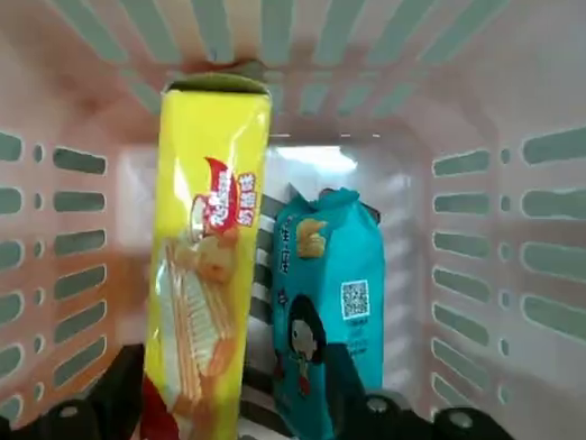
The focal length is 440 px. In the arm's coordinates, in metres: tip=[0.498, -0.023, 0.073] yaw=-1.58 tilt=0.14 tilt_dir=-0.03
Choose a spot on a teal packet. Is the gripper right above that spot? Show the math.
Teal packet: at (329, 258)
Where the gripper would land: (238, 356)
Error right in the image ≈ 0.036 m
Error up in the image ≈ 0.033 m
Image right, in the arm's axes = (cos(yaw), sin(yaw)) = (cos(-1.58), sin(-1.58)) = (-0.009, -1.000)
Image up, in the arm's axes = (-sin(yaw), cos(yaw)) = (1.000, -0.009)
Move = error right · image right + error up · image up = 0.036 · (-0.009, -1.000) + 0.033 · (1.000, -0.009) = (0.033, -0.036) m
New position = tip + move = (0.498, -0.023) + (0.033, -0.036) = (0.531, -0.059) m
Distance to move = √(0.033² + (-0.036)²) = 0.049 m
Lined up (within 0.02 m)? 0.049 ≥ 0.02, so no
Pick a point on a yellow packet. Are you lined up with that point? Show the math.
Yellow packet: at (217, 115)
Where the gripper would land: (238, 356)
Error right in the image ≈ -0.004 m
Error up in the image ≈ 0.080 m
Image right, in the arm's axes = (cos(yaw), sin(yaw)) = (cos(-1.58), sin(-1.58)) = (-0.009, -1.000)
Image up, in the arm's axes = (-sin(yaw), cos(yaw)) = (1.000, -0.009)
Move = error right · image right + error up · image up = -0.004 · (-0.009, -1.000) + 0.080 · (1.000, -0.009) = (0.080, 0.003) m
New position = tip + move = (0.498, -0.023) + (0.080, 0.003) = (0.578, -0.020) m
Distance to move = √(0.080² + 0.003²) = 0.080 m
Lined up (within 0.02 m)? 0.080 ≥ 0.02, so no
